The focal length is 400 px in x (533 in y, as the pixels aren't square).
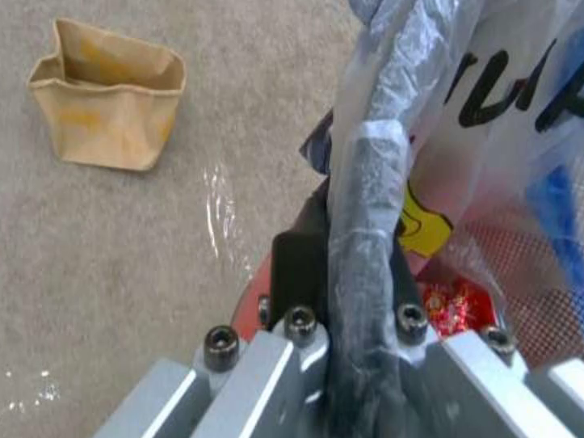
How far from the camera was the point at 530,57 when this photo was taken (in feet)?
0.483

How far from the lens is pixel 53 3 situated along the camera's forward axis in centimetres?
56.8

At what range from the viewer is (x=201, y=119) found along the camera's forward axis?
563 mm

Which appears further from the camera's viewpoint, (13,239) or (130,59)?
(130,59)

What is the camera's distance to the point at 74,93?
45.6 centimetres

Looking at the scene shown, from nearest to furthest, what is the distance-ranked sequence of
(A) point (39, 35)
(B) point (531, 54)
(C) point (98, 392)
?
(B) point (531, 54), (C) point (98, 392), (A) point (39, 35)

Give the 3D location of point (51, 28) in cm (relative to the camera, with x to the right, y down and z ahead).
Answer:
(-33.6, -19.9, 55.0)

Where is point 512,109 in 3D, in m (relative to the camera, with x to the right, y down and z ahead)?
(0.090, -0.034, 0.161)

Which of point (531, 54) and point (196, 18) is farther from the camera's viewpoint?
point (196, 18)

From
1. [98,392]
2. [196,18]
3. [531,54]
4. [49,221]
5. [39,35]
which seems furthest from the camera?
[196,18]

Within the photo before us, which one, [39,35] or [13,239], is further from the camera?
[39,35]

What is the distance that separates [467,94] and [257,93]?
0.483 meters

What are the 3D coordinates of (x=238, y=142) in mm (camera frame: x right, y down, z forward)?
(-76, -82, 567)

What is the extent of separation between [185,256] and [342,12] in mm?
471

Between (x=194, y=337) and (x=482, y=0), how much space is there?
15.85 inches

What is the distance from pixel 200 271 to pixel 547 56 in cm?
40.5

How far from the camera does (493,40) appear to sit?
0.463 ft

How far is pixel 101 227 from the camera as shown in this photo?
466 mm

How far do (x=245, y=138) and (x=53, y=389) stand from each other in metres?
0.329

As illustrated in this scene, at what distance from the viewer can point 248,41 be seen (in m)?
0.643

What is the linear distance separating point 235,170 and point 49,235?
9.10 inches

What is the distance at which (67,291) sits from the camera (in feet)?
1.411

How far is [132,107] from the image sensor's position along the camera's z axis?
18.68 inches
